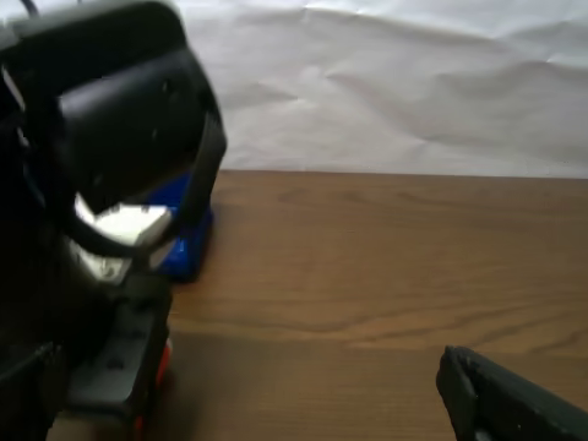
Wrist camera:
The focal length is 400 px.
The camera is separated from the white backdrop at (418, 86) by 56 cm.
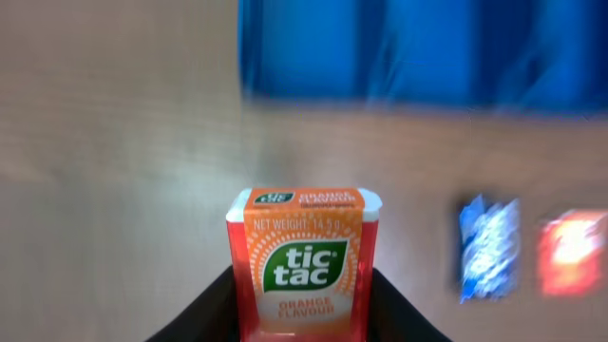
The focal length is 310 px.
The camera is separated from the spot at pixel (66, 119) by 26 cm.
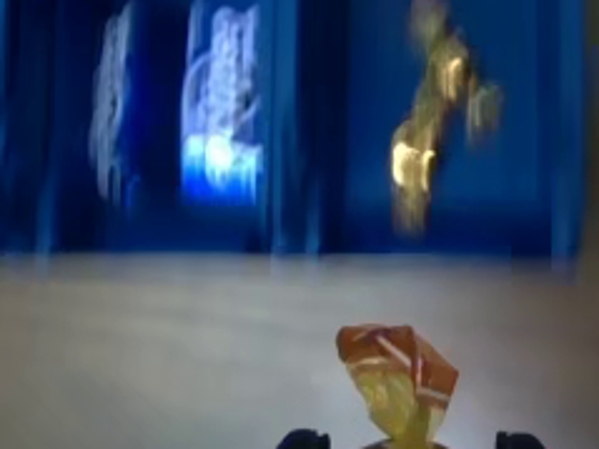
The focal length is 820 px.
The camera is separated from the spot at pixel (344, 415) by 34 cm.
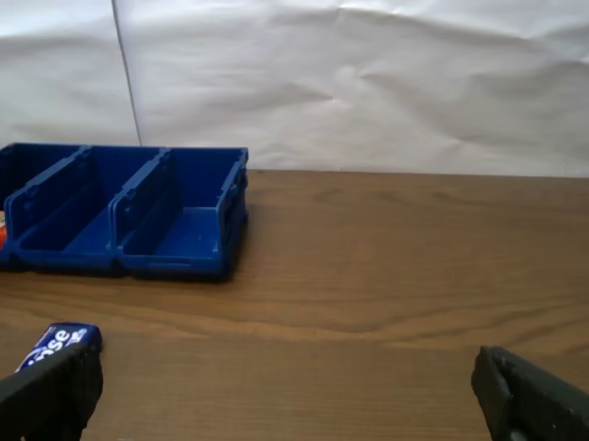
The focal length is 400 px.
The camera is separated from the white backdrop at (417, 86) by 55 cm.
